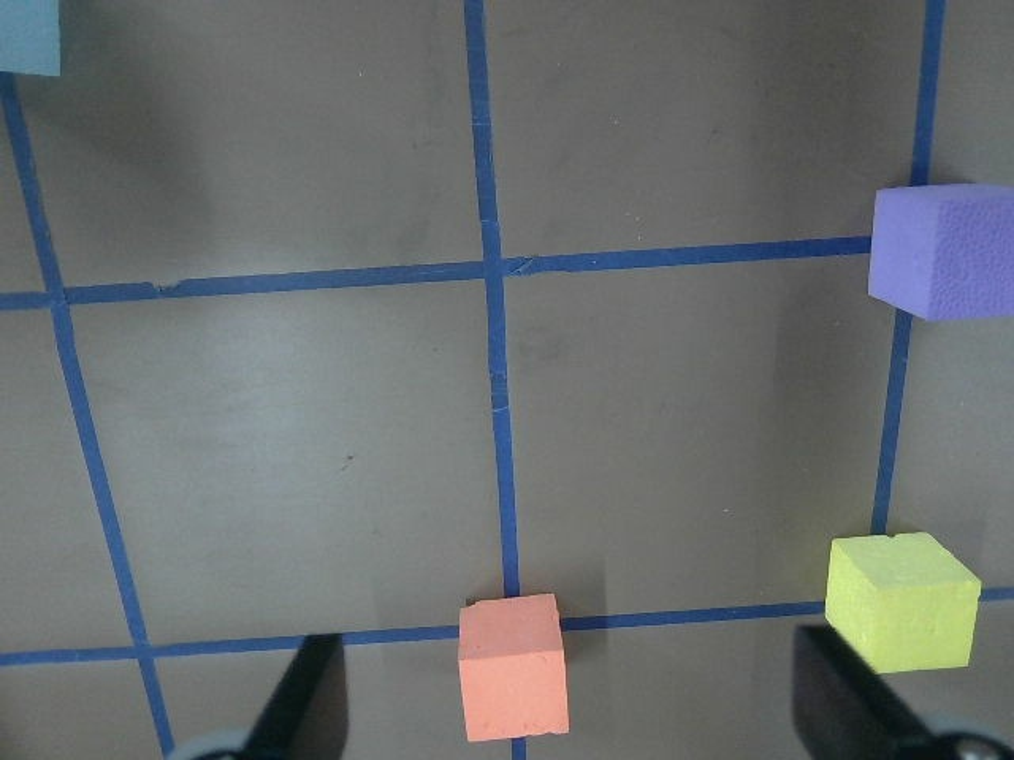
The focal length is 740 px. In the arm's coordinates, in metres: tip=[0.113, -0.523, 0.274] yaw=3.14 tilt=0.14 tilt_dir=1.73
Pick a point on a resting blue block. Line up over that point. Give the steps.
Resting blue block: at (22, 24)
Spot straight below the gripper: (519, 362)
Offset right in the image ≈ -0.229 m
Offset up in the image ≈ 0.179 m
Image right, in the arm's axes = (cos(yaw), sin(yaw)) = (cos(3.14), sin(3.14)) = (-1.000, 0.002)
Image up, in the arm's axes = (-sin(yaw), cos(yaw)) = (-0.002, -1.000)
Move = offset right × image right + offset up × image up = -0.229 × (-1.000, 0.002) + 0.179 × (-0.002, -1.000) = (0.229, -0.179) m
Goal = tip + move = (0.113, -0.523) + (0.229, -0.179) = (0.342, -0.702) m
Distance to move = √(0.229² + (-0.179)²) = 0.291 m
Lined up to begin with (within 0.02 m)? 0.291 ≥ 0.02, so no
